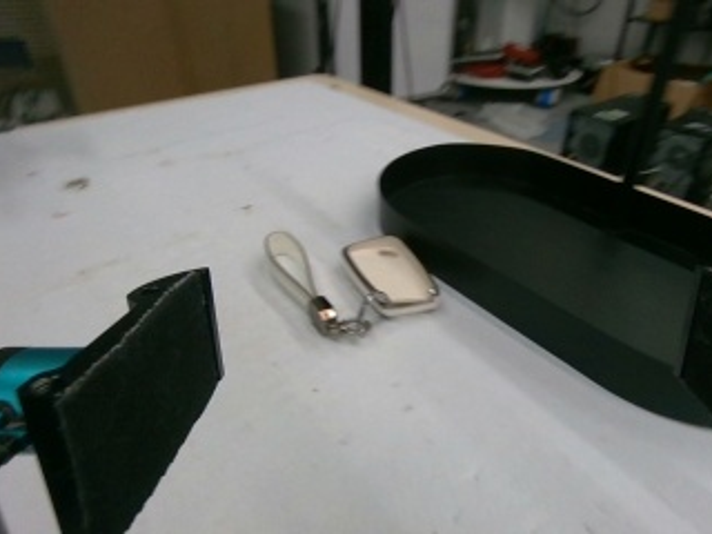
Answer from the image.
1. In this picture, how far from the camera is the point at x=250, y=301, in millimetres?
286
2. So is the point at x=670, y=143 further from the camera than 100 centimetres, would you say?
Yes
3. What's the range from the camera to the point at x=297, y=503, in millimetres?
184
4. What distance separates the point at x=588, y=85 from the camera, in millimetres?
2950
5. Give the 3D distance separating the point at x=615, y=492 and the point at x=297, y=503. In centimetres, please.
12.3
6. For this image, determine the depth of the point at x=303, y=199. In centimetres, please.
38.9
